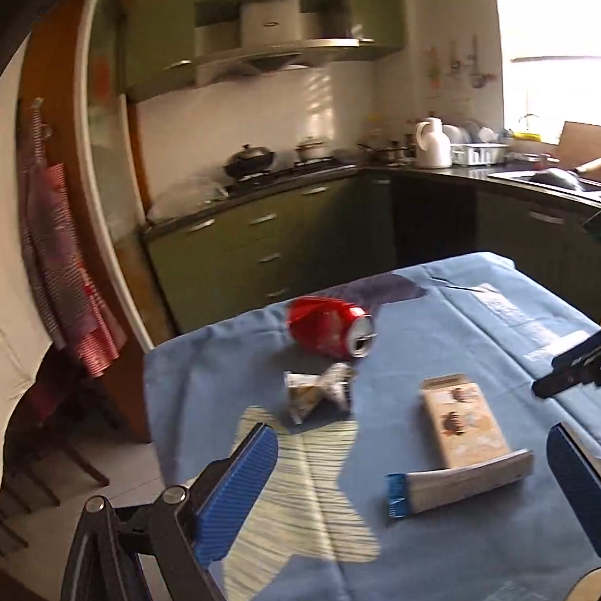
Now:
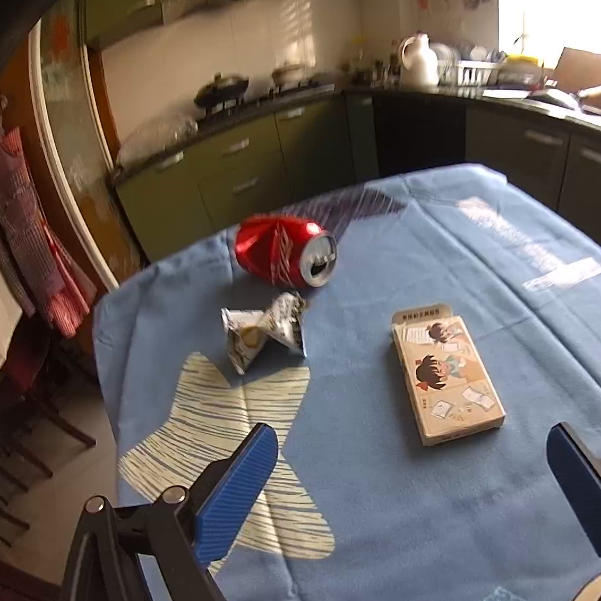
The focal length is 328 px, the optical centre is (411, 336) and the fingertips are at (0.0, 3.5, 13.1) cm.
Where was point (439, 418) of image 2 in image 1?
[460, 456]
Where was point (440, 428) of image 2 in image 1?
[460, 463]
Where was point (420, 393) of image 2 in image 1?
[445, 439]
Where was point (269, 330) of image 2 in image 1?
[325, 390]
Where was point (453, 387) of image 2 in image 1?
[470, 434]
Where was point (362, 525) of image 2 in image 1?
[401, 536]
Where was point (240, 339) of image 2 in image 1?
[299, 396]
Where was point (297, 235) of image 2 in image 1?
[345, 316]
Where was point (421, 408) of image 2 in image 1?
[446, 449]
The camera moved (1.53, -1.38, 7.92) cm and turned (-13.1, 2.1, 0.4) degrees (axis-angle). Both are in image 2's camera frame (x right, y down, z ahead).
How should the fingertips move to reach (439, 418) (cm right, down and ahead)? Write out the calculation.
Same point in image 1: (460, 456)
Lens distortion: too large to triangulate
Depth ≈ 21.3 cm
Right of the camera ≈ 1.9 cm
Down from the camera ≈ 5.5 cm
From the fingertips = (right, down, depth) - fingertips = (1.9, 5.5, 21.3) - (0.0, 3.5, 13.1) = (1.9, 2.0, 8.2) cm
Would the fingertips close on that exact spot? no
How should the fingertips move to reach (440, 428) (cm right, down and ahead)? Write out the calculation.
Same point in image 1: (460, 463)
Lens distortion: too large to triangulate
Depth ≈ 20.9 cm
Right of the camera = (x - centre x) × depth / focal length = (440 - 411) × 20.9 / 328 = 1.8 cm
Down from the camera = (y - centre y) × depth / focal length = (428 - 336) × 20.9 / 328 = 5.9 cm
From the fingertips = (right, down, depth) - fingertips = (1.8, 5.9, 20.9) - (0.0, 3.5, 13.1) = (1.8, 2.4, 7.8) cm
Would the fingertips close on that exact spot? no
